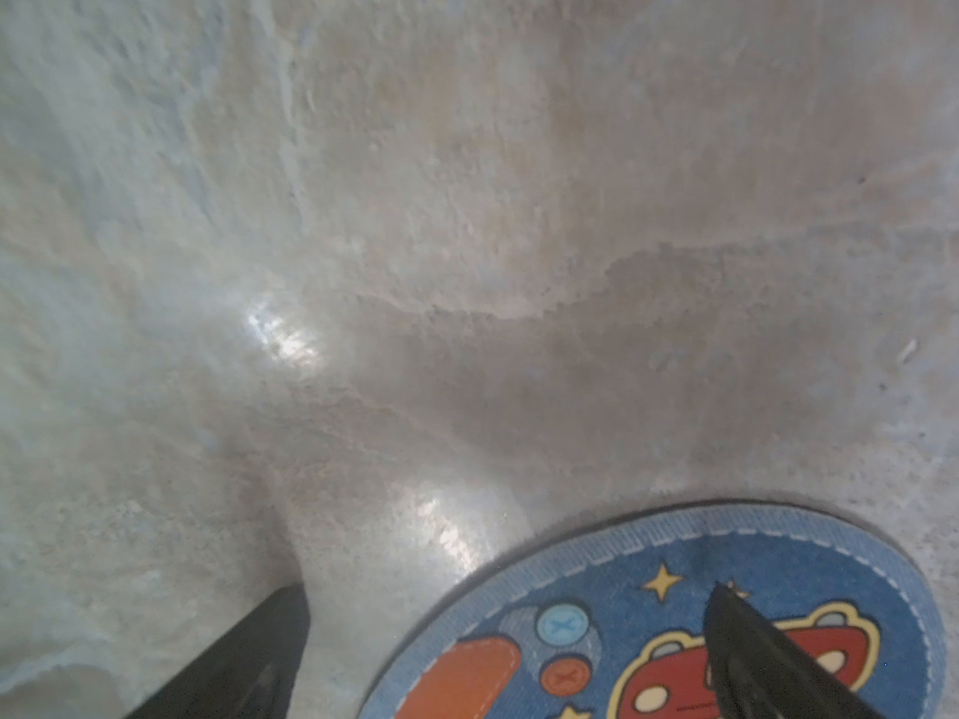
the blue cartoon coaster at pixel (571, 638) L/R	right
